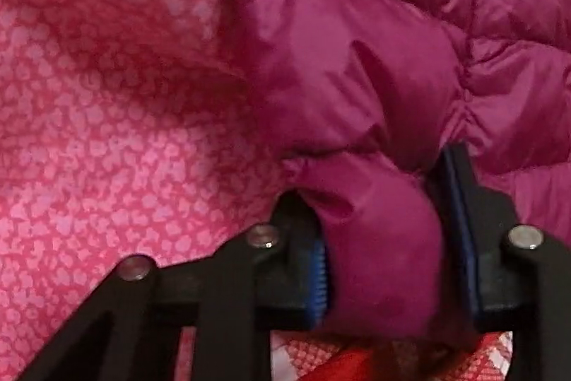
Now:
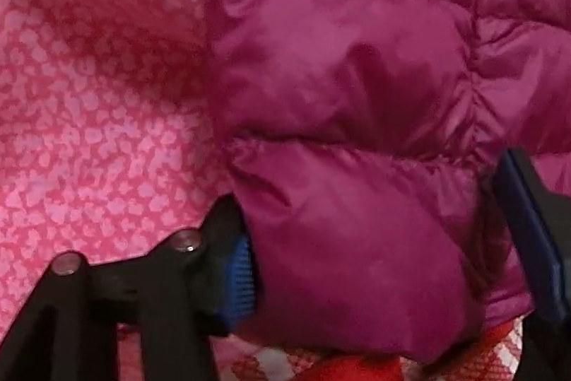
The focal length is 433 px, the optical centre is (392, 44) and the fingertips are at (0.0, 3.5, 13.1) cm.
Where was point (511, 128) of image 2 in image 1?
[500, 142]
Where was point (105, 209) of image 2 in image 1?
[110, 220]
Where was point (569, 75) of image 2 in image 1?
[557, 90]
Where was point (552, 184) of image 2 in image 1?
[538, 193]
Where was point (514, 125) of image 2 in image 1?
[503, 140]
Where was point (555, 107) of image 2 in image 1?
[544, 122]
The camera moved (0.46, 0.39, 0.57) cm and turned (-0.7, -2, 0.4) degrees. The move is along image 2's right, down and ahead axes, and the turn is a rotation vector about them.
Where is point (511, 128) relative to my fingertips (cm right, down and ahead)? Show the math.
Match in image 1: (500, 142)
Lens distortion: small
Corrected for the turn = (500, 142) rotated by (0.7, 2, -0.4) degrees = (517, 137)
Disparity in y = 137 - 128 = 9 px, too small to triangulate
Estimated depth ≈ 12.4 cm
Right of the camera ≈ 3.6 cm
Down from the camera ≈ 2.5 cm
From the fingertips = (right, down, depth) - fingertips = (3.6, 2.5, 12.4) - (0.0, 3.5, 13.1) = (3.6, -1.0, -0.7) cm
Between the fingers? maybe
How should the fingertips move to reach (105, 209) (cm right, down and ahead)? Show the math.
Match in image 1: (110, 220)
Lens distortion: large, but it mostly cancels out here
Corrected for the turn = (110, 220) rotated by (0.7, 2, -0.4) degrees = (134, 212)
Disparity in x = 134 - 105 = 29 px
Pixels from centre = 134 - 392 = -258 px
Depth = (focal length * move right - pixels from centre * move ahead) / disparity = (433 * 0.46 - (-258) * 0.57) / 29 = (199.18 - (-147.06)) / 29 = 346.24 / 29 = 11.9 cm
Right of the camera ≈ -10.0 cm
Down from the camera ≈ 5.8 cm
From the fingertips = (right, down, depth) - fingertips = (-10.0, 5.8, 11.9) - (0.0, 3.5, 13.1) = (-10.0, 2.3, -1.2) cm
Between the fingers? no
